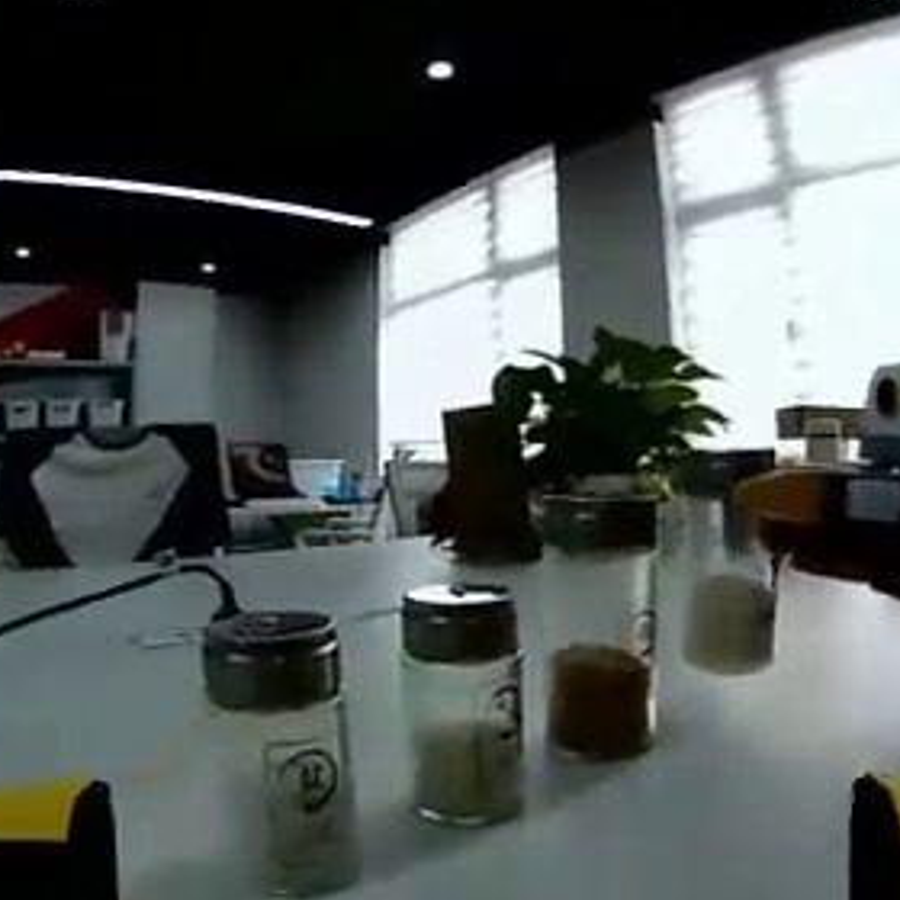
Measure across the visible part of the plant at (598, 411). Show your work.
Actual span ≈ 32.4 cm
Edge pixels: (523, 437), (715, 373)
Apparent span = sqrt((715 - 523)^2 + (437 - 373)^2) = 202 px
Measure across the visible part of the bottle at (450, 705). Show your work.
Actual span ≈ 4.2 cm
Edge pixels: (403, 707), (519, 703)
Apparent span = sqrt((519 - 403)^2 + (707 - 703)^2) = 116 px
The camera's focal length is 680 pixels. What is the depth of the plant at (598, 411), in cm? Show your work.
Depth = focal length * actual span / apparent span = 680 * 32.4 / 202 = 109.1 cm
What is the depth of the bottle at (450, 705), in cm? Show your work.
Depth = focal length * actual span / apparent span = 680 * 4.2 / 116 = 24.6 cm
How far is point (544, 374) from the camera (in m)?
1.07
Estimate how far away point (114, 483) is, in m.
1.11
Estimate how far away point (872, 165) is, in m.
2.04
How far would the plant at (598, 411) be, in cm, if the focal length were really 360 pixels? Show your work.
Depth = focal length * actual span / apparent span = 360 * 32.4 / 202 = 57.7 cm
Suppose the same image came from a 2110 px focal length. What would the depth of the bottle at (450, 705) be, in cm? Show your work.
Depth = focal length * actual span / apparent span = 2110 * 4.2 / 116 = 76.4 cm
